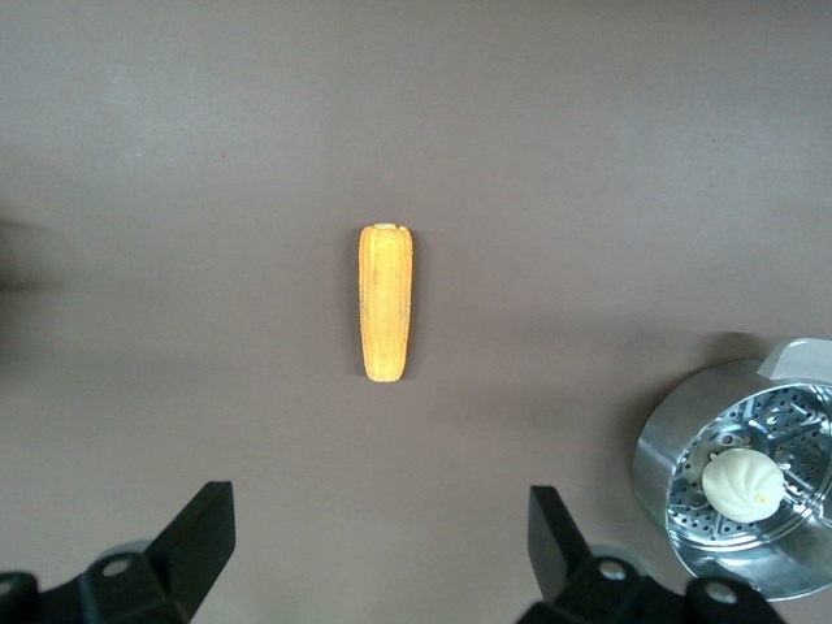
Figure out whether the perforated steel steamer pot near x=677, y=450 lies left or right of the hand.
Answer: Right.
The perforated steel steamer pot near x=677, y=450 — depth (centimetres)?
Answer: 47.4 cm.
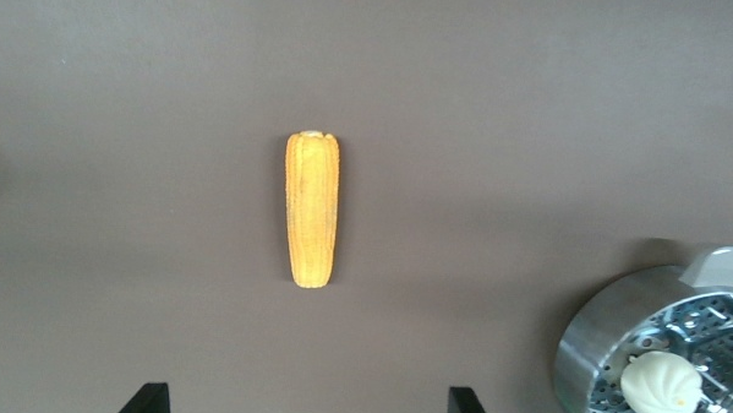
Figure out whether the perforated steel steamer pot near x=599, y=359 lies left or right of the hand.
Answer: Right.
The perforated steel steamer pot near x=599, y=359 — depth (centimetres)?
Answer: 45.4 cm.
